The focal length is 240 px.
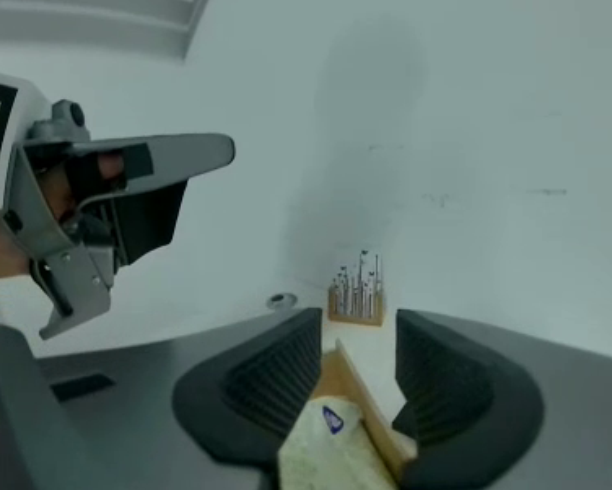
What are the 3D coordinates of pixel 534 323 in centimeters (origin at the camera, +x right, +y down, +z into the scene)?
(31.4, 13.2, 26.1)

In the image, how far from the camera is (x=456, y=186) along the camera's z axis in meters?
0.30

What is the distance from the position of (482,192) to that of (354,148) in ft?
0.76

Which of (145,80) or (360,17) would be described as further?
(145,80)

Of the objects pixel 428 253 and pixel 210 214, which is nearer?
pixel 428 253

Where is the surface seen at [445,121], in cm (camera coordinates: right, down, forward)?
(19.6, -17.3, 28.2)

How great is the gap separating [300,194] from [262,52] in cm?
39.4

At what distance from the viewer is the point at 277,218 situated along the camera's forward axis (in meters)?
0.62

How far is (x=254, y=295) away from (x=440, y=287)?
0.39 m

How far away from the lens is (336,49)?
1.224ft

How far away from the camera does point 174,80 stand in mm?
910

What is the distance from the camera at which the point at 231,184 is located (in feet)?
2.47

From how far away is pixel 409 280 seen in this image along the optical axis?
0.40 meters

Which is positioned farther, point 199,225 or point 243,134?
point 199,225

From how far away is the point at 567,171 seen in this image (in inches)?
7.32

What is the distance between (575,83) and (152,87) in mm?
1343

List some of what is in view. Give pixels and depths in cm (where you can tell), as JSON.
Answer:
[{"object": "tissue pack", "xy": [329, 482]}, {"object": "tool block", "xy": [357, 290], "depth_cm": 43.6}, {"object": "box wall", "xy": [368, 417]}]

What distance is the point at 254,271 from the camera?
75.7 centimetres
